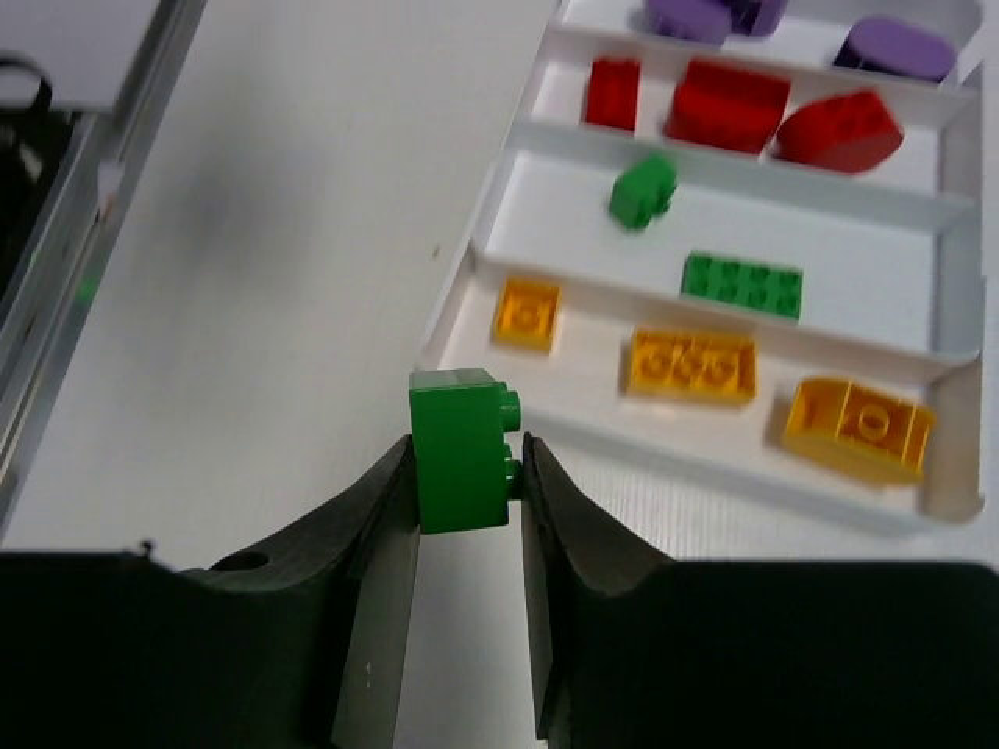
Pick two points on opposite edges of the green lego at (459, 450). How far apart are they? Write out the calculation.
True size ~ 2.0 cm
Edge pixels: (415, 454), (510, 446)
Size in the image = sqrt((510 - 415)**2 + (454 - 446)**2) = 95 px
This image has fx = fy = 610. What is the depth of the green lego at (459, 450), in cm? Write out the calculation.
Distance from the camera = focal length * true size / size in the image = 610 * 2.0 / 95 = 12.8 cm
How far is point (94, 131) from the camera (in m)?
0.420
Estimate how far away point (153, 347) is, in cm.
36.1
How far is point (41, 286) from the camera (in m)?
0.382
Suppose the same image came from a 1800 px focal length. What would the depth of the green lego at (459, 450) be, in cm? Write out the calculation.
Distance from the camera = focal length * true size / size in the image = 1800 * 2.0 / 95 = 37.9 cm
